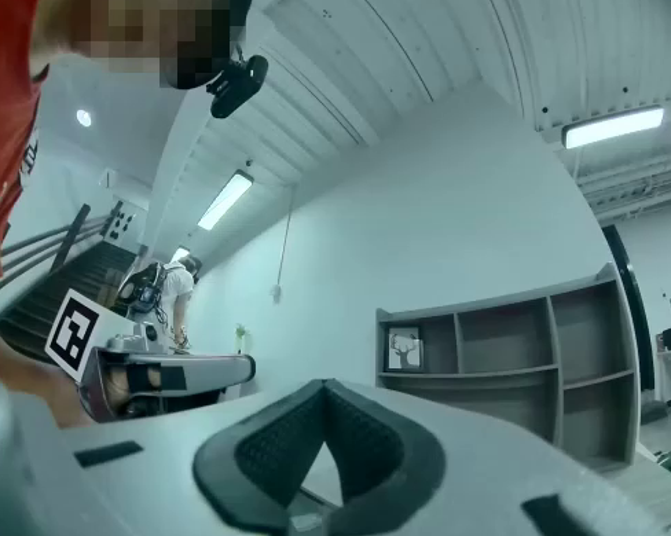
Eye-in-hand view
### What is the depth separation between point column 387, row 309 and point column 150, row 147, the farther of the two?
0.89 m

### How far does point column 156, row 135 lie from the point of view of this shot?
1.77 m

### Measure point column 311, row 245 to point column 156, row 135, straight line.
2.43 m

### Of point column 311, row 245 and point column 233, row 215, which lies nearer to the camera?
point column 311, row 245

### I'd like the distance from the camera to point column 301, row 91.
1.41 m

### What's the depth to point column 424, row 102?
1.37 m

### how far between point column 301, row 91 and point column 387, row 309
1.78 m

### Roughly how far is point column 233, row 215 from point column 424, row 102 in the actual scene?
2.68 m

